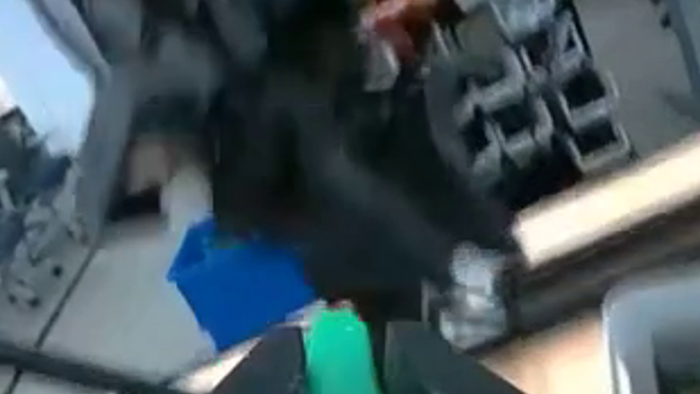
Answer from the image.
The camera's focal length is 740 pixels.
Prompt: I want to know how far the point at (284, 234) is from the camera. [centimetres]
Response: 24.0 centimetres.

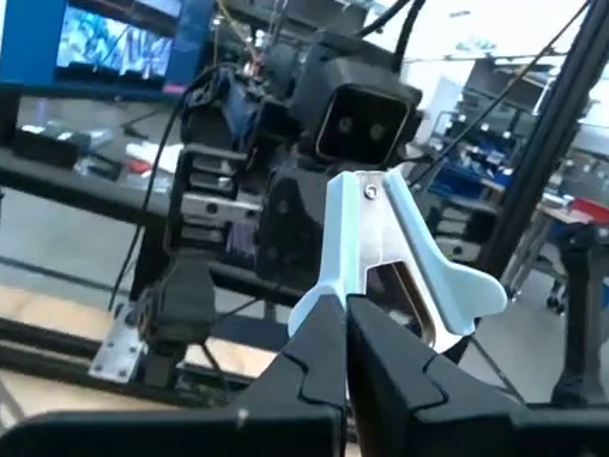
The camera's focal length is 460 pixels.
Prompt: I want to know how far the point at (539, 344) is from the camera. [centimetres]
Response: 368.8 centimetres.

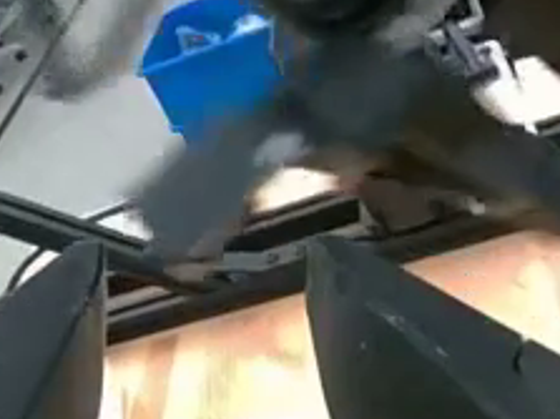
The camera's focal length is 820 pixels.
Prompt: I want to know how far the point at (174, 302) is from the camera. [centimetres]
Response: 56.6 centimetres.

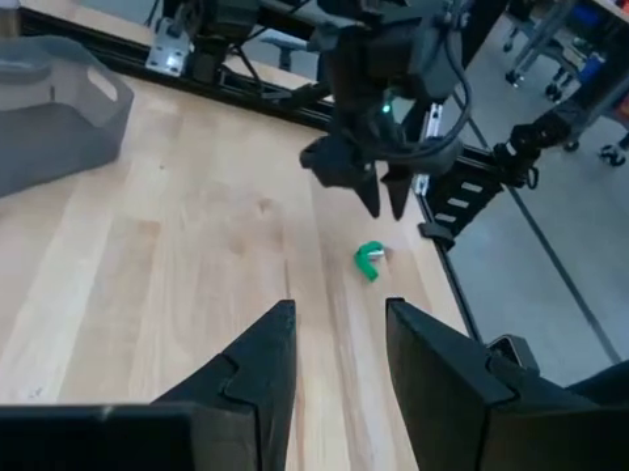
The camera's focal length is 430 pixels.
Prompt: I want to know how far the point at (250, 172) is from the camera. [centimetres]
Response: 56.1 centimetres.

